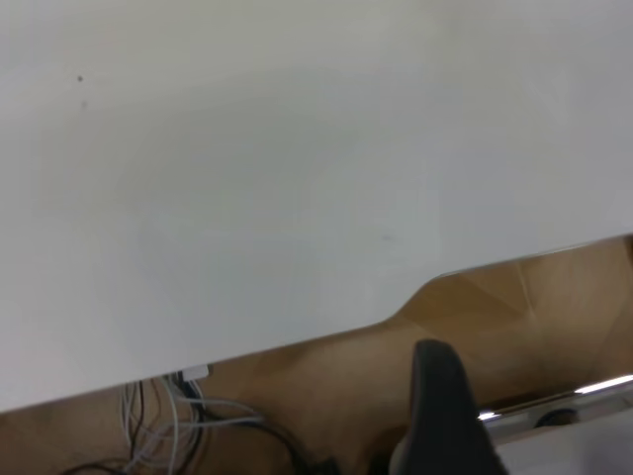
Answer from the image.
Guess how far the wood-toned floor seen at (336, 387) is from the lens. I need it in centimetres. around 122.2 centimetres
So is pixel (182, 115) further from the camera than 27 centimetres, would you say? yes
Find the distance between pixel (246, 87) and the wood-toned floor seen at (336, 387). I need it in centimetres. around 85.3 centimetres
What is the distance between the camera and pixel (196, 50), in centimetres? around 48.5 centimetres
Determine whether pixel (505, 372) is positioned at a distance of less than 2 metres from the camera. yes
